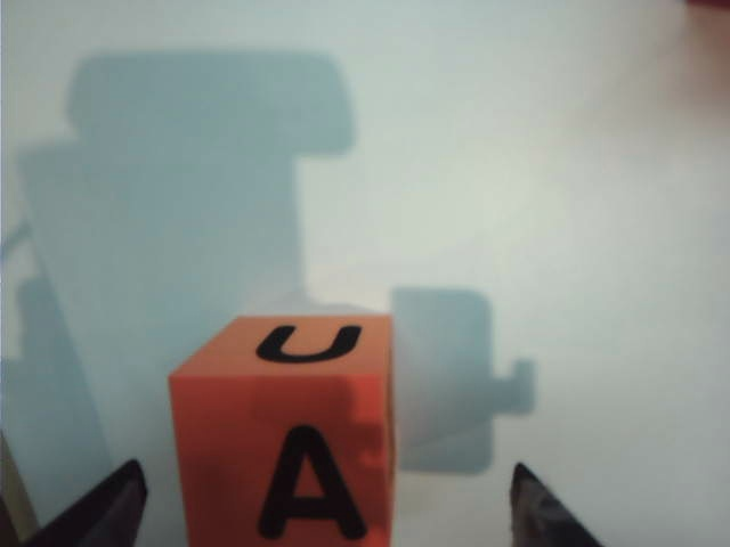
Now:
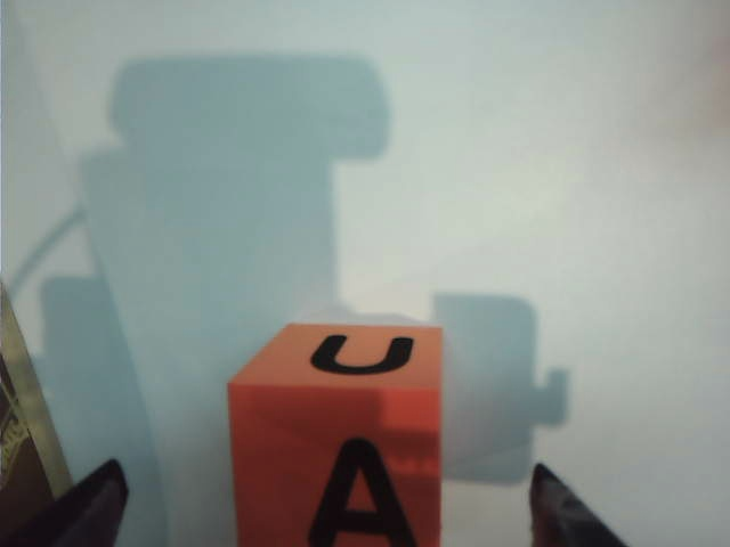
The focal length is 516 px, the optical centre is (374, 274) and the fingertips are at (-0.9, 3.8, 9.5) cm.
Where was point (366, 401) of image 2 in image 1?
[310, 388]
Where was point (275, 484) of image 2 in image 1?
[221, 475]
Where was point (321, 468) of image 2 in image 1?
[267, 456]
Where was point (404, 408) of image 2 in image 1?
[349, 394]
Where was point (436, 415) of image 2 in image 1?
[383, 401]
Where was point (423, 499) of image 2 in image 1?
[371, 481]
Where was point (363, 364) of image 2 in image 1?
[308, 352]
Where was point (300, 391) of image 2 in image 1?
[243, 381]
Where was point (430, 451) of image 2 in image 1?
[376, 435]
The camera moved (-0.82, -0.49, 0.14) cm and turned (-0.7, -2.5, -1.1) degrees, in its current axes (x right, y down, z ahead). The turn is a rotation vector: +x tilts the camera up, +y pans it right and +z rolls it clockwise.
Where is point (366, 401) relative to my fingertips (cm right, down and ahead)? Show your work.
In image 1: (310, 388)
Lens distortion: small
Without the rotation = (310, 388) rotated by (0.7, 2.5, 1.1) degrees = (331, 380)
Shift in x = 331 − 366 = -35 px
Pixels from centre = 331 − 374 = -43 px
Depth = (focal length × move right − pixels from centre × move ahead) / shift = (516 × (-0.82) − (-43) × 0.14) / (-35) = (-423.12 − (-6.02)) / (-35) = -417.1 / (-35) = 11.9 cm
Right of the camera = (x − centre x) × depth / focal length = (366 − 374) × 11.9 / 516 = -0.2 cm
Down from the camera = (y − centre y) × depth / focal length = (401 − 274) × 11.9 / 516 = 2.9 cm
From the fingertips = (right, down, depth) − fingertips = (-0.2, 2.9, 11.9) − (-0.9, 3.8, 9.5) = (0.7, -0.9, 2.4) cm
Between the fingers? no
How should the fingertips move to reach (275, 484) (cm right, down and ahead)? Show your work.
In image 1: (221, 475)
Lens distortion: small
Without the rotation = (221, 475) rotated by (0.7, 2.5, 1.1) degrees = (242, 463)
Shift in x = 242 − 275 = -33 px
Pixels from centre = 242 − 374 = -132 px
Depth = (focal length × move right − pixels from centre × move ahead) / shift = (516 × (-0.82) − (-132) × 0.14) / (-33) = (-423.12 − (-18.48)) / (-33) = -404.64 / (-33) = 12.3 cm
Right of the camera = (x − centre x) × depth / focal length = (275 − 374) × 12.3 / 516 = -2.4 cm
Down from the camera = (y − centre y) × depth / focal length = (484 − 274) × 12.3 / 516 = 5.0 cm
From the fingertips = (right, down, depth) − fingertips = (-2.4, 5.0, 12.3) − (-0.9, 3.8, 9.5) = (-1.5, 1.2, 2.8) cm
Between the fingers? no
